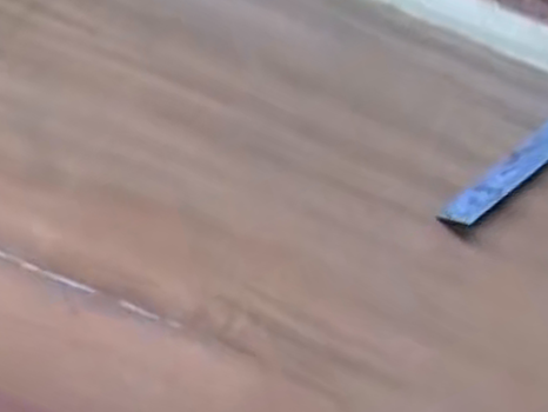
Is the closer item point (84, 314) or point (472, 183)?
point (84, 314)

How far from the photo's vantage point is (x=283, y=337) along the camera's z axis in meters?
0.492

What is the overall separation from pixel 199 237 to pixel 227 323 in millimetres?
53

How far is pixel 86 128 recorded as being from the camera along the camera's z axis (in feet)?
1.803

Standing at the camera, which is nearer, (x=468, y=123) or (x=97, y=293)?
(x=97, y=293)

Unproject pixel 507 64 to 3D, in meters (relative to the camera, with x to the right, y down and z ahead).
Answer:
(0.149, -0.091, 0.587)

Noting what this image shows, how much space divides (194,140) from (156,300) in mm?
104

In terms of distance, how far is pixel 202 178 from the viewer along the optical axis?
0.534 meters

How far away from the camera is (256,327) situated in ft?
1.622

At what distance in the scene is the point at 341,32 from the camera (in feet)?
1.931

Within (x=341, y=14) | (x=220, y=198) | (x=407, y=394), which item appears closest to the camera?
(x=407, y=394)

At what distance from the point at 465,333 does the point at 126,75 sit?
256mm

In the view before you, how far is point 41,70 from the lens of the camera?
0.573 meters

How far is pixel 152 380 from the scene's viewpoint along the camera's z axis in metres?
0.475

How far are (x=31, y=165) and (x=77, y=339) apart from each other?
0.372ft

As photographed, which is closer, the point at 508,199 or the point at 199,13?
the point at 508,199

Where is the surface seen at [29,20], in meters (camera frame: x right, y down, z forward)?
(-0.162, -0.123, 0.596)

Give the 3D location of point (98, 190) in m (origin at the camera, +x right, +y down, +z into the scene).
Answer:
(-0.101, -0.009, 0.527)

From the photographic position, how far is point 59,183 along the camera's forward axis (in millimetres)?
529

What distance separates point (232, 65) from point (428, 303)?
0.634 ft

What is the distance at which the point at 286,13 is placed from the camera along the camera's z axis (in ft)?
1.975

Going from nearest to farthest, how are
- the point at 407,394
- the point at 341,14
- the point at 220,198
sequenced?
1. the point at 407,394
2. the point at 220,198
3. the point at 341,14

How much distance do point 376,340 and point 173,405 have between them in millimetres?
111
